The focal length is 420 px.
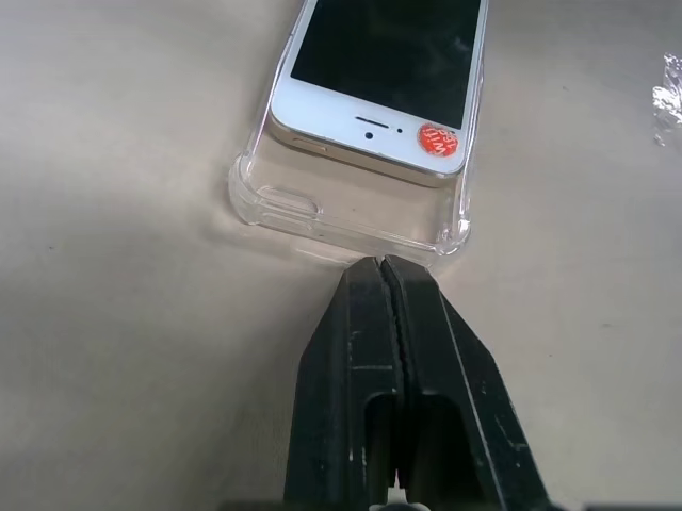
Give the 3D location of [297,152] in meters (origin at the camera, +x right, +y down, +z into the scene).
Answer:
(-0.011, -0.028, 0.111)

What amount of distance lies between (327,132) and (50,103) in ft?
0.23

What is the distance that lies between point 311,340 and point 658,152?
146 mm

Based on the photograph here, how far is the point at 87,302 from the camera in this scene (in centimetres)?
9.0

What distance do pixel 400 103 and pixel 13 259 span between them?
10.1 cm

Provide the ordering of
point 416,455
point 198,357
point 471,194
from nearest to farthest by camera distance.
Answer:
point 416,455, point 198,357, point 471,194

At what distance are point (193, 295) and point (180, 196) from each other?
0.083 feet

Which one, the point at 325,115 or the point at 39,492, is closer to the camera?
the point at 39,492

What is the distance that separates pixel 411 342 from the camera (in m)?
0.06

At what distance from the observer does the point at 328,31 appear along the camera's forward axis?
119mm

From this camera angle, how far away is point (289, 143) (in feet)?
0.36

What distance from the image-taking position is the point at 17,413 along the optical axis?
0.262ft

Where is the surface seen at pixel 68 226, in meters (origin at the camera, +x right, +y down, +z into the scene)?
(-0.062, -0.007, 0.094)

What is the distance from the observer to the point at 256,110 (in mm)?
114

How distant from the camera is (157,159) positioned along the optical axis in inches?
4.10

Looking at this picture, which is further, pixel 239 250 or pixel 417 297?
pixel 239 250

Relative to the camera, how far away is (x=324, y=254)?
0.347 ft

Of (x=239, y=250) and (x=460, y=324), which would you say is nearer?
(x=460, y=324)

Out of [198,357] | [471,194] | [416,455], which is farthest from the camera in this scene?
[471,194]

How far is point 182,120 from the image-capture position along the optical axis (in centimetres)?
10.9

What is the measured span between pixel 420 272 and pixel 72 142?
0.290 feet

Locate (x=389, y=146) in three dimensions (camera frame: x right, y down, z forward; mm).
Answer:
(13, -29, 110)
